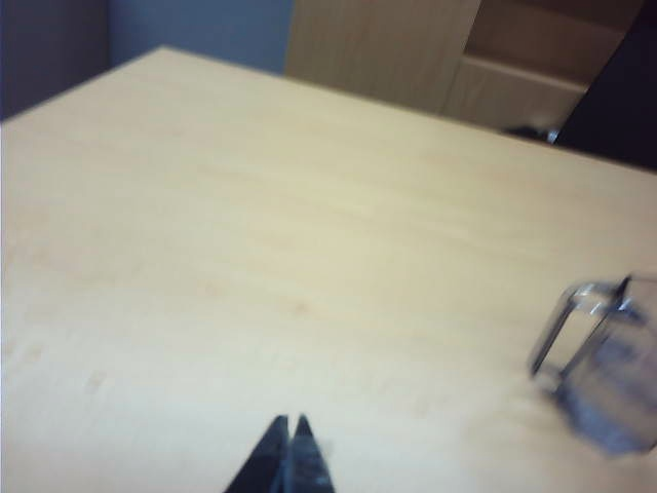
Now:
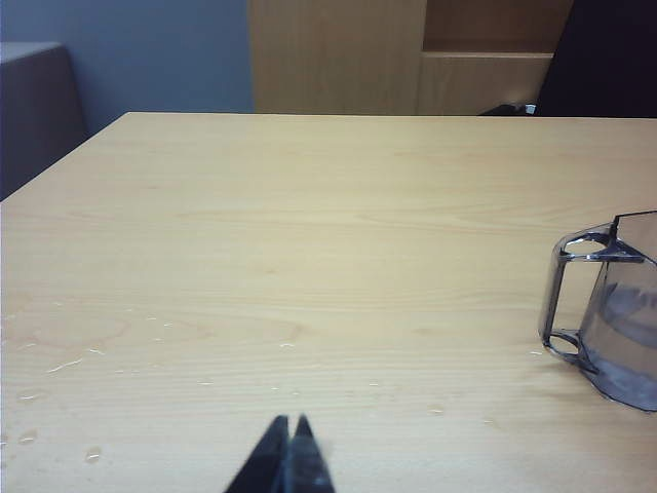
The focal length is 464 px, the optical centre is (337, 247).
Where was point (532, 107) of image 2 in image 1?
[554, 136]
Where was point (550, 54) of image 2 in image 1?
[584, 90]
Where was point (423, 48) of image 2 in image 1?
[464, 51]
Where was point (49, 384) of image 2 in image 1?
[57, 308]
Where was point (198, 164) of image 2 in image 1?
[225, 119]
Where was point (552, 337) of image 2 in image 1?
[539, 370]
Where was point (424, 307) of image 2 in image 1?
[422, 313]
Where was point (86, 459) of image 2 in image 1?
[86, 388]
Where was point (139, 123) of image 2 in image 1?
[171, 62]
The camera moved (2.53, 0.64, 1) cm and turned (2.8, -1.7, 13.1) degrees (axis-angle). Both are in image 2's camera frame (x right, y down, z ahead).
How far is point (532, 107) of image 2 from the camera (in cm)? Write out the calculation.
Same point in image 1: (554, 136)
Lens distortion: small
Without the rotation = (554, 136) rotated by (-2.8, 1.7, -13.1) degrees = (539, 111)
Parallax in x = 539 − 532 = 7 px, too small to triangulate
Estimated depth ≈ 147.4 cm
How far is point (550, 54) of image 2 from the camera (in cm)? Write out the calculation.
Same point in image 1: (584, 90)
Lens distortion: small
Without the rotation = (584, 90) rotated by (-2.8, 1.7, -13.1) degrees = (558, 60)
Parallax in x = 558 − 550 = 8 px, too small to triangulate
Estimated depth ≈ 141.5 cm
